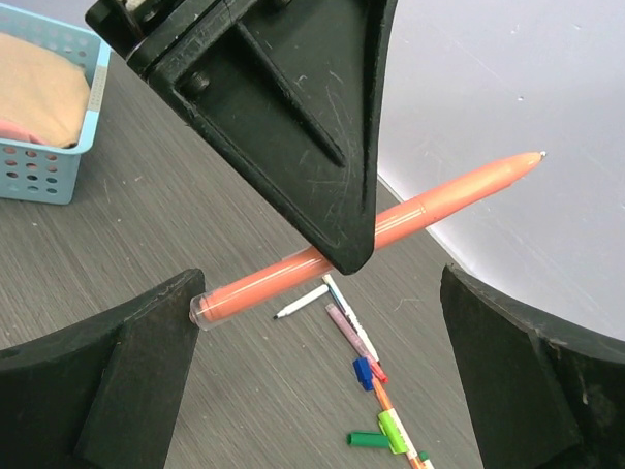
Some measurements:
- If the end effector travels 40 centimetres straight along where it's pointed, does it stop short of the light blue plastic basket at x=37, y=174?
- No.
- If the end effector travels 62 centimetres straight along where it's pointed, does it stop short of the tan cloth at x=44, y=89?
- No.
- Identify whether the tan cloth is left or right of the gripper in the image.
- Left.
- Which way is the light blue plastic basket from the gripper, left or right?
- Left.
